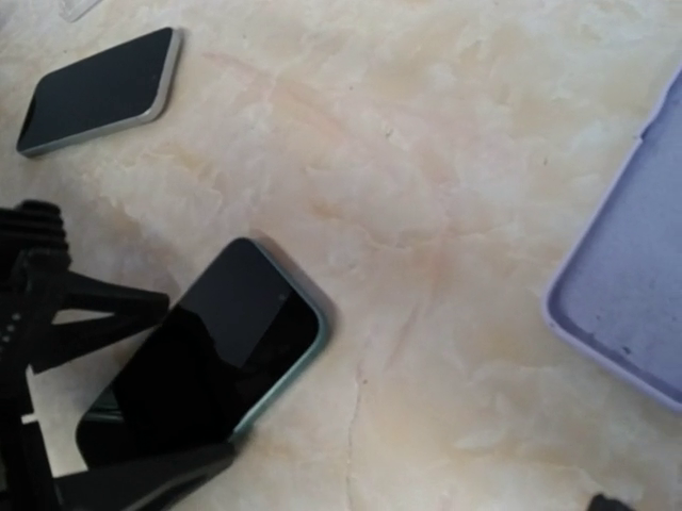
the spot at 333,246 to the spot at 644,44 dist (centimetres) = 16.9
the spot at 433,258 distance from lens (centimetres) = 22.5
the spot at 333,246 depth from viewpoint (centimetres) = 24.6
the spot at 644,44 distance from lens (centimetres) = 21.4
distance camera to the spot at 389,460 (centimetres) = 20.7
